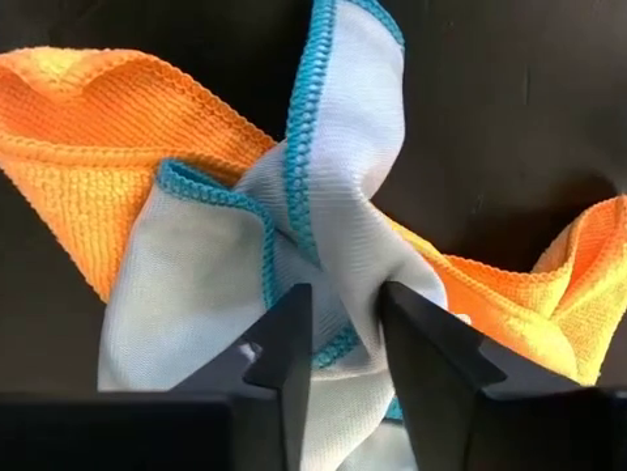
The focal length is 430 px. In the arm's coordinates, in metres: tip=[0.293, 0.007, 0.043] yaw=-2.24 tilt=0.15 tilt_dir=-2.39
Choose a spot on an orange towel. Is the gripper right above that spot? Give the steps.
Orange towel: at (85, 145)
Spot straight below the gripper: (357, 305)
Offset right in the image ≈ -0.068 m
Offset up in the image ≈ 0.037 m
Image right, in the arm's axes = (cos(yaw), sin(yaw)) = (cos(-2.24), sin(-2.24)) = (-0.620, -0.784)
Image up, in the arm's axes = (-sin(yaw), cos(yaw)) = (0.784, -0.620)
Move = offset right × image right + offset up × image up = -0.068 × (-0.620, -0.784) + 0.037 × (0.784, -0.620) = (0.071, 0.030) m
Goal = tip + move = (0.293, 0.007) + (0.071, 0.030) = (0.364, 0.037) m
Length of the move = √(0.071² + 0.030²) = 0.077 m
Lined up (within 0.02 m)? 0.077 ≥ 0.02, so no
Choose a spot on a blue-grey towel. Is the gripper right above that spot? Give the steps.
Blue-grey towel: at (294, 249)
Spot straight below the gripper: (357, 305)
Offset right in the image ≈ -0.014 m
Offset up in the image ≈ 0.012 m
Image right, in the arm's axes = (cos(yaw), sin(yaw)) = (cos(-2.24), sin(-2.24)) = (-0.620, -0.784)
Image up, in the arm's axes = (-sin(yaw), cos(yaw)) = (0.784, -0.620)
Move = offset right × image right + offset up × image up = -0.014 × (-0.620, -0.784) + 0.012 × (0.784, -0.620) = (0.018, 0.004) m
Goal = tip + move = (0.293, 0.007) + (0.018, 0.004) = (0.311, 0.011) m
Length of the move = √(0.018² + 0.004²) = 0.018 m
Lined up (within 0.02 m)? 0.018 < 0.02, so yes
